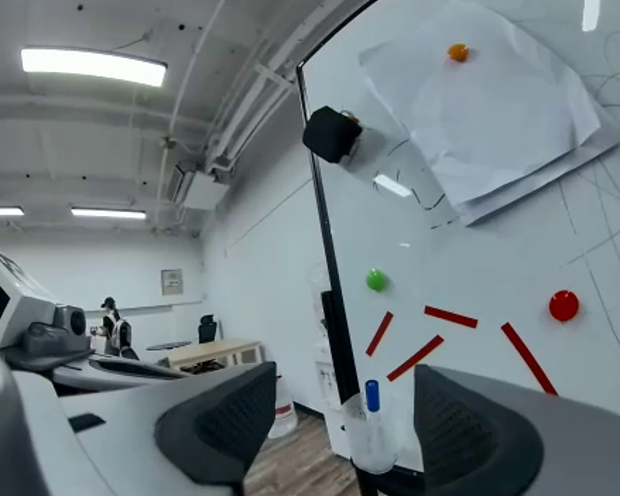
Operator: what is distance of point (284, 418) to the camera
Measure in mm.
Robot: 1602
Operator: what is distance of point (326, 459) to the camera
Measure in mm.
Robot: 1125
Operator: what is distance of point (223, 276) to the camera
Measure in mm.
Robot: 3485
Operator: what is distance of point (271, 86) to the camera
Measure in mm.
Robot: 1574
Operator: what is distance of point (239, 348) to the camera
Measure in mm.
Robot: 2346
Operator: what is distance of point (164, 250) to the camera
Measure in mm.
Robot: 4296
